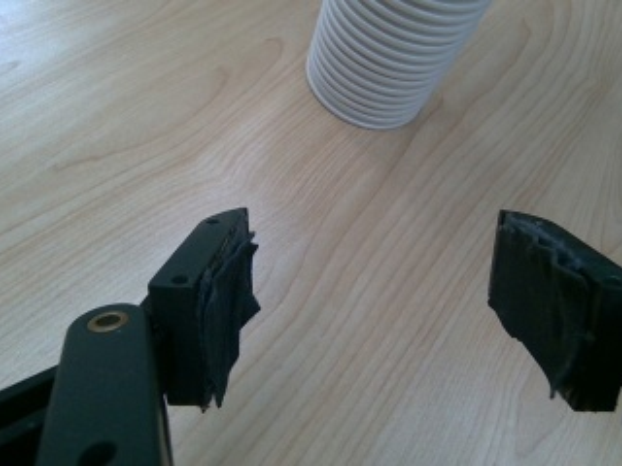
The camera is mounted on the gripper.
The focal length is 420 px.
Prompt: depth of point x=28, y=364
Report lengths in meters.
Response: 0.146 m.

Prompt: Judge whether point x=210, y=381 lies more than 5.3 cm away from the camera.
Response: Yes.

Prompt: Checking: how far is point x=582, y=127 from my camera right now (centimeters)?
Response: 27.6 cm.

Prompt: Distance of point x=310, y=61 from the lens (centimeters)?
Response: 23.1 cm.

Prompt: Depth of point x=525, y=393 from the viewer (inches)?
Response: 7.2 in.

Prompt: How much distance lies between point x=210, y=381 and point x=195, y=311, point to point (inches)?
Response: 0.6 in.

